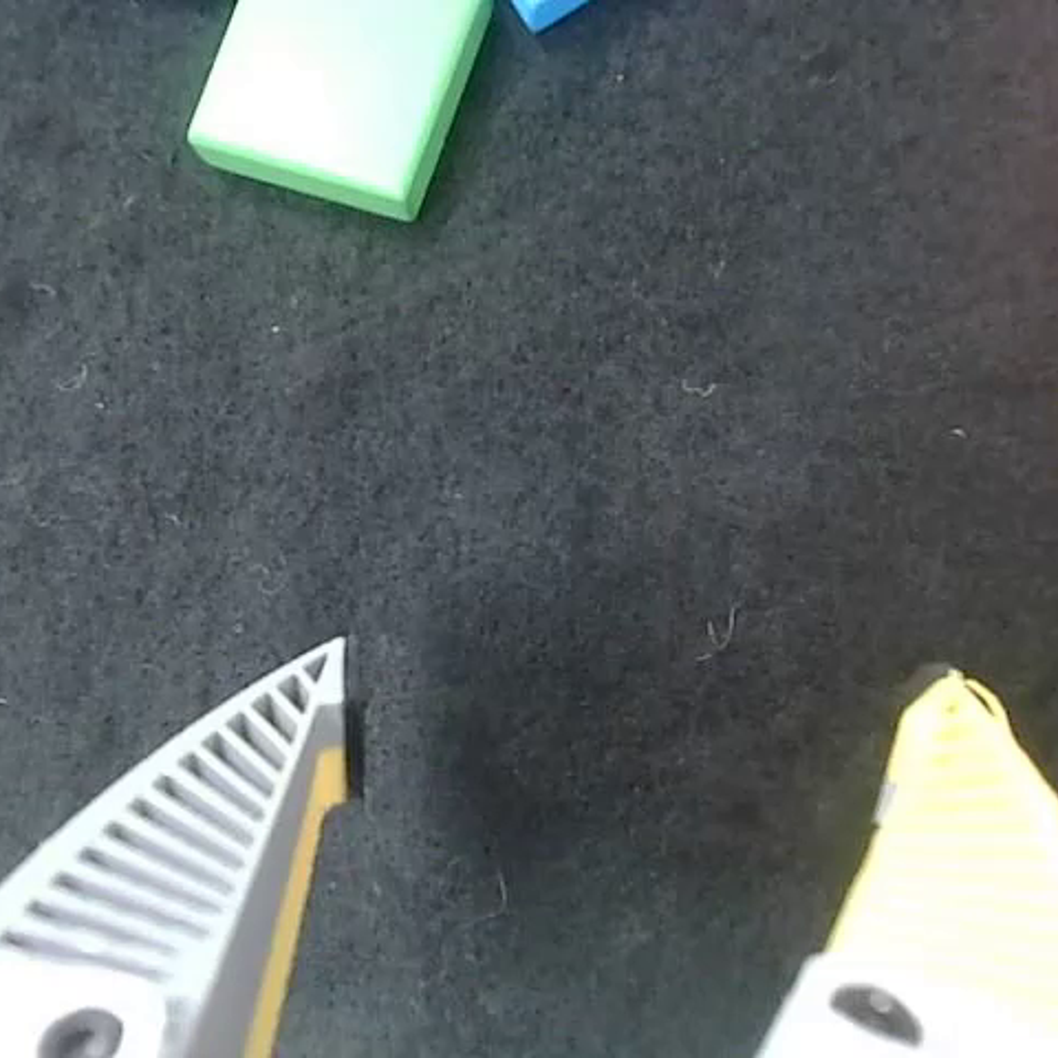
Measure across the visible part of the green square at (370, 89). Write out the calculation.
True size ~ 3.6 cm
Edges: (220, 43), (454, 115)
Size in pixels = sqrt((454 - 220)**2 + (115 - 43)**2) = 245 px
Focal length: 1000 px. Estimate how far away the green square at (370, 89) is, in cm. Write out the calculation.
Distance from the camera = focal length * true size / size in pixels = 1000 * 3.6 / 245 = 14.7 cm
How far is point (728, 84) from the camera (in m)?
0.140
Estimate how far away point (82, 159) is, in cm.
15.9
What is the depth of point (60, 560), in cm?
15.1
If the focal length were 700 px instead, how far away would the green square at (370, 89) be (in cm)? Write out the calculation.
Distance from the camera = focal length * true size / size in pixels = 700 * 3.6 / 245 = 10.3 cm
